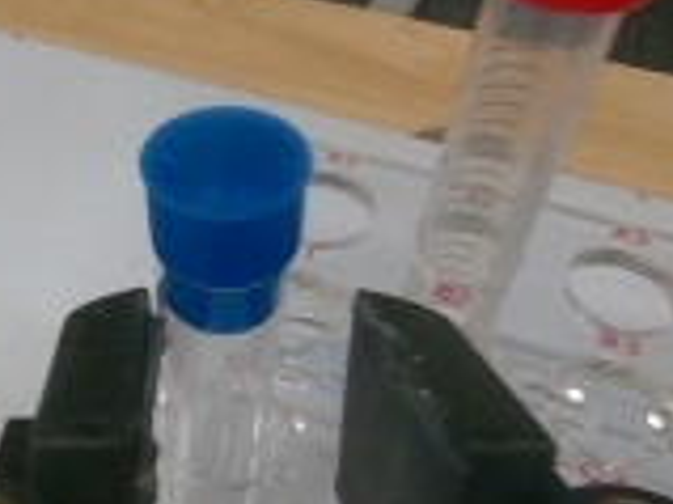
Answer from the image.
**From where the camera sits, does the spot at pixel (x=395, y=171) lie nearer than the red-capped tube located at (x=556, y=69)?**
Nope

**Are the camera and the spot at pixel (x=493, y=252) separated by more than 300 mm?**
Nope

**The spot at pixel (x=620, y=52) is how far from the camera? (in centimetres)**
~152 cm

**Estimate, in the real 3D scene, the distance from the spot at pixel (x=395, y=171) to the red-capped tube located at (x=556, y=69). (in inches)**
~6 in

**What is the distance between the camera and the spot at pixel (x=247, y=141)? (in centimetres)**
~8 cm

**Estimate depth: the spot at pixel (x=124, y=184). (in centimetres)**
~26 cm

